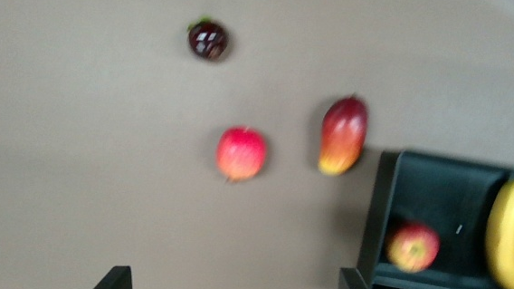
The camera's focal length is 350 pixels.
**Question:** Switching this landscape shot to portrait by rotating it 90 degrees to the right, is the banana above or below the apple?
**Answer:** below

**Question:** If you cropped inward from the right edge of this photo, which would be cut off first, the apple or the banana?
**Answer:** the banana

